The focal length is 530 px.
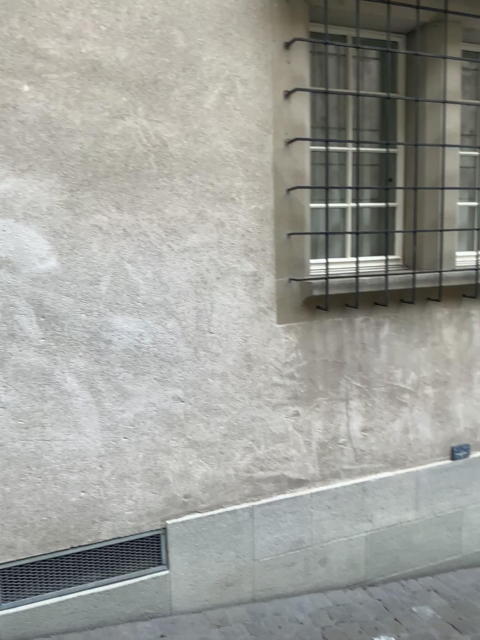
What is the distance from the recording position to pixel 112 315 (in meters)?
2.06

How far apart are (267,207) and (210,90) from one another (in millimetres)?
514

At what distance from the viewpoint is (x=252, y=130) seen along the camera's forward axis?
7.17ft

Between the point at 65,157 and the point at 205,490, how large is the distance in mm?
1469

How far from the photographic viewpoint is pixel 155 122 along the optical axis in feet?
6.66

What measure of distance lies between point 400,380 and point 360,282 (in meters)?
0.57

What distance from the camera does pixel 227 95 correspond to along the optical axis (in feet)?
6.99

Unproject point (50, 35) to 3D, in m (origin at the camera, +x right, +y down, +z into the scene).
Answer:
(-0.66, -0.97, 1.86)

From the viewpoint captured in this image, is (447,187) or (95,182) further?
(447,187)

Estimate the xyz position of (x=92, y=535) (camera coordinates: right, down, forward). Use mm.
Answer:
(-589, 893, 2139)

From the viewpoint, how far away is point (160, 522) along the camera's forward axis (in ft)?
7.38

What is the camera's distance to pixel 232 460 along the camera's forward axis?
7.65 feet

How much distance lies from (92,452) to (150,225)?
924 millimetres

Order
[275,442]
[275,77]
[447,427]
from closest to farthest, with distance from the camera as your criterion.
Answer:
[275,77], [275,442], [447,427]

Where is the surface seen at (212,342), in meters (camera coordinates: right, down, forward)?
(-0.11, 0.12, 2.23)

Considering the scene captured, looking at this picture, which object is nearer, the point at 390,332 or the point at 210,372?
the point at 210,372

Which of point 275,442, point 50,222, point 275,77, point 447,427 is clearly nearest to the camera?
point 50,222

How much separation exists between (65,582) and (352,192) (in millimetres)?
2102

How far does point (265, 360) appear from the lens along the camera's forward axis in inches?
91.8

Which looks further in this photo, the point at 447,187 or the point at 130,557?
the point at 447,187

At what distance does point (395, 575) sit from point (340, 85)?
248 centimetres

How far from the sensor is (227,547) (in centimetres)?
237

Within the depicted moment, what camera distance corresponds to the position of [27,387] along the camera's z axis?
78.1 inches
